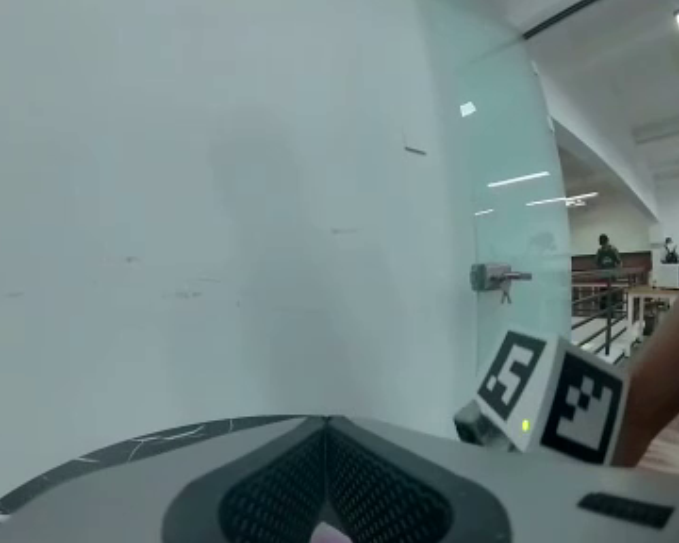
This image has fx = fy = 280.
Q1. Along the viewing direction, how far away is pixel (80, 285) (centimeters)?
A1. 46.9

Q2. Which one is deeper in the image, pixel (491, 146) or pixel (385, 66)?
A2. pixel (491, 146)

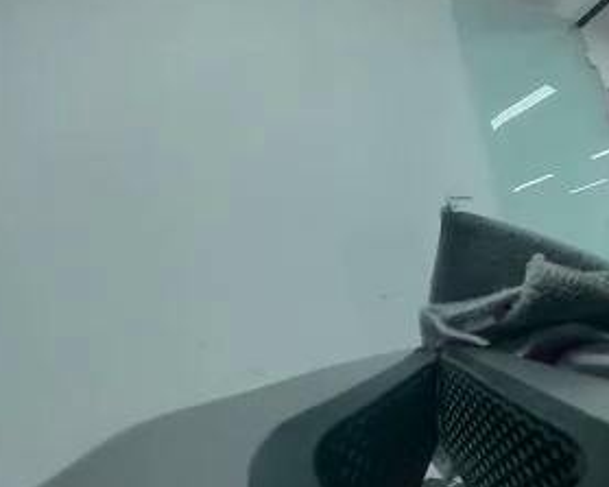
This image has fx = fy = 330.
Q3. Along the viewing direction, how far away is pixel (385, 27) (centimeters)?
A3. 102.6

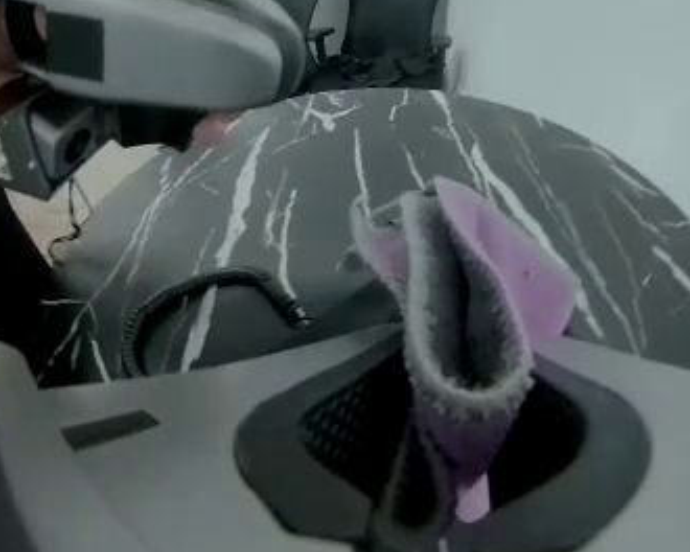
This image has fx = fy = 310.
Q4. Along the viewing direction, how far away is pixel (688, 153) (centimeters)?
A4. 25.5

